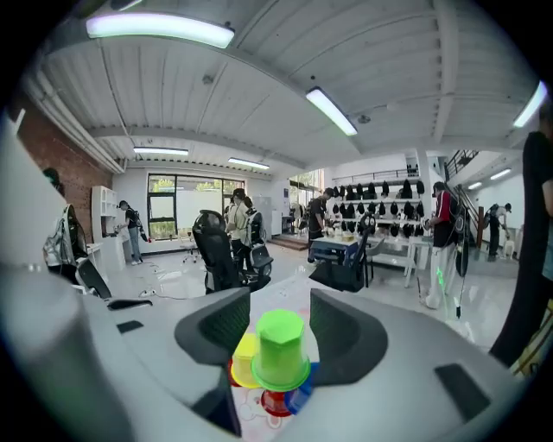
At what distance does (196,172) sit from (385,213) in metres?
5.496

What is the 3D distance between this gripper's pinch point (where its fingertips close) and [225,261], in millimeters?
877

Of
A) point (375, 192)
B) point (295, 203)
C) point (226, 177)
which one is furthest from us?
point (295, 203)

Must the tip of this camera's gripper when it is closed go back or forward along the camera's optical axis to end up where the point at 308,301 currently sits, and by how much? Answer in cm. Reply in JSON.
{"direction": "forward", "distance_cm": 36.3}

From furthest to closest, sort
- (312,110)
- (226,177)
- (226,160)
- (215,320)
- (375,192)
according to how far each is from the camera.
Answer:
(226,177)
(226,160)
(375,192)
(312,110)
(215,320)

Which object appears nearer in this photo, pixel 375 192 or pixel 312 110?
pixel 312 110

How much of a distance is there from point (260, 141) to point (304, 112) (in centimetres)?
130.9

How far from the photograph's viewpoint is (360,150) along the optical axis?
9.256 ft

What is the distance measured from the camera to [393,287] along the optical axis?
5.285ft

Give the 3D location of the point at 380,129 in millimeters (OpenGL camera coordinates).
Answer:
(2089, 1977, -1929)

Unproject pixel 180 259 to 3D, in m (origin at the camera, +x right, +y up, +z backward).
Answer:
(-2.626, -0.902, -2.910)

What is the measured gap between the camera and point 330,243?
2.078 meters

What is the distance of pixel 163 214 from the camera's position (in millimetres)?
3379

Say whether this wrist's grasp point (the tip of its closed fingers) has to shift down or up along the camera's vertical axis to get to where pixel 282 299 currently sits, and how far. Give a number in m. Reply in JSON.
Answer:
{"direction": "down", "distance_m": 0.247}

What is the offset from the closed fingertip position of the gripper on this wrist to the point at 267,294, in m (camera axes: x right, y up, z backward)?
(-0.045, -0.246, -0.415)

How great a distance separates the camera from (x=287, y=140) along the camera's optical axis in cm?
273.6

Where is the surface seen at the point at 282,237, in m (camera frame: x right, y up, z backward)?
(0.106, -0.506, -5.221)

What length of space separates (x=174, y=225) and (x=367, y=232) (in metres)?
4.953

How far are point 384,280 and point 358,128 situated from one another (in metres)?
2.973

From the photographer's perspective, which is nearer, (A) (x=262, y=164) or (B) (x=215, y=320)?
(B) (x=215, y=320)

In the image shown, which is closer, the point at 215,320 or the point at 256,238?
the point at 215,320

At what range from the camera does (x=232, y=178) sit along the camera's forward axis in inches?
185.33

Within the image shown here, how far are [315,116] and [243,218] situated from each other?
2.173 metres

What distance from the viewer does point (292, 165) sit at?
3846mm

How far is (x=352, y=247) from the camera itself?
6.553 feet

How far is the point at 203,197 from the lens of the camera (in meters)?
4.158

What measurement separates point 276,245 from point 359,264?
144.51 inches
